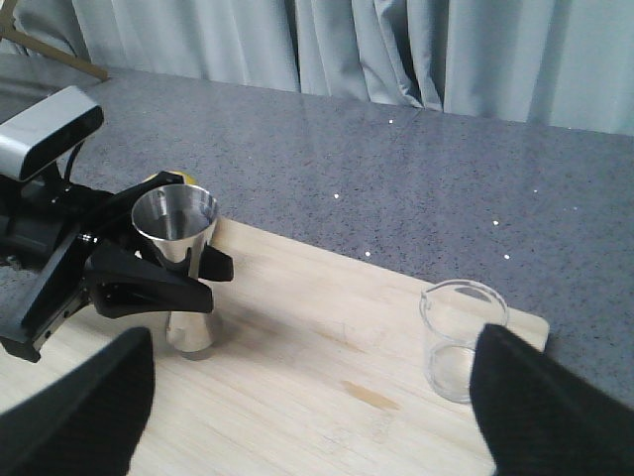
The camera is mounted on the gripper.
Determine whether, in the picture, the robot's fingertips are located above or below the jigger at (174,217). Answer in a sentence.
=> The robot's fingertips appear below the jigger at (174,217) in the picture.
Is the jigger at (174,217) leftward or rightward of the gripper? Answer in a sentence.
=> Compared with the jaws, the jigger at (174,217) is off to the left.
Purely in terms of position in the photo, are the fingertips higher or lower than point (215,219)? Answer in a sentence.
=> In the photo, the fingertips appear lower than point (215,219).
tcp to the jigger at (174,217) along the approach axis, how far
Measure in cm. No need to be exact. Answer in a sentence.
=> The fingertips would draw even with the jigger at (174,217) after a forward move of 17 centimetres.
